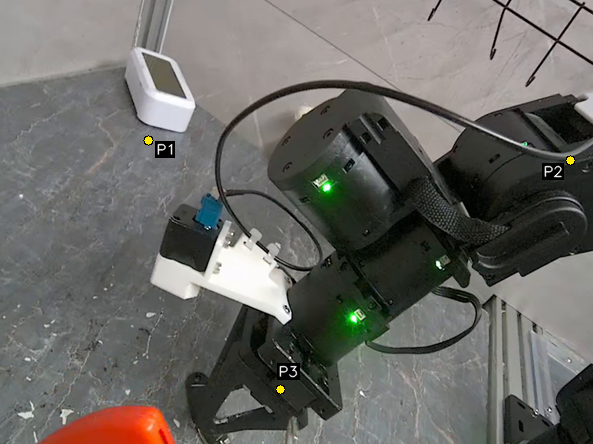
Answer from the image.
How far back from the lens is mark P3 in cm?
Approximately 26.4 cm.
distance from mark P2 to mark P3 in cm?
Approximately 19.9 cm.
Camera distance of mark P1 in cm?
Approximately 60.2 cm.
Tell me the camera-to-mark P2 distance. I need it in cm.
Approximately 22.0 cm.
